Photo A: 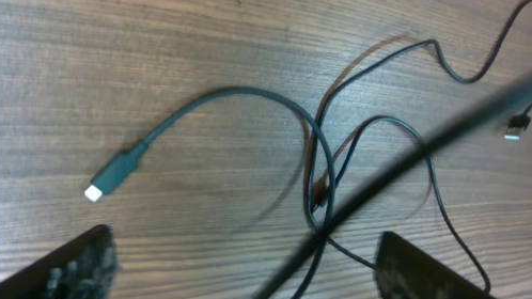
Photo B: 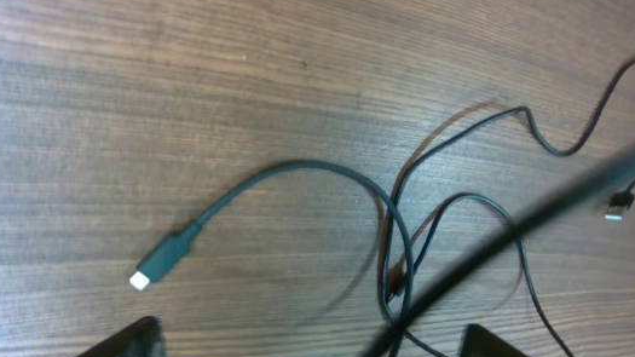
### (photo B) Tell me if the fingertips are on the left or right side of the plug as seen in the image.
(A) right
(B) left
B

